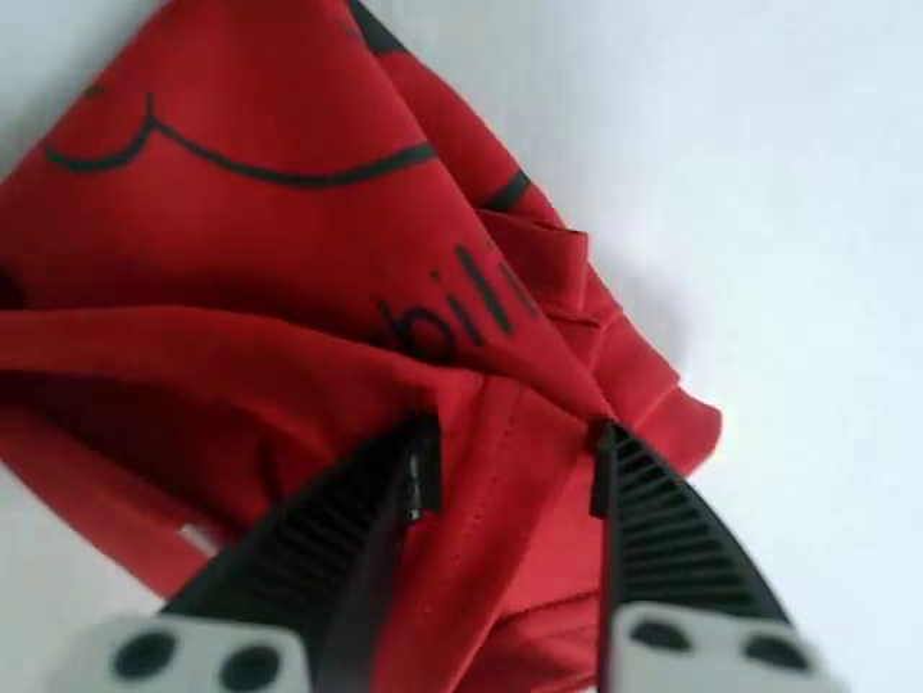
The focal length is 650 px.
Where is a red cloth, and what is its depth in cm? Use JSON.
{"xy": [274, 246], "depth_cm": 13.5}
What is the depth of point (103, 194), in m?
0.13
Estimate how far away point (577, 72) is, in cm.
14.2
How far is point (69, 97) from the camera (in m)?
0.14
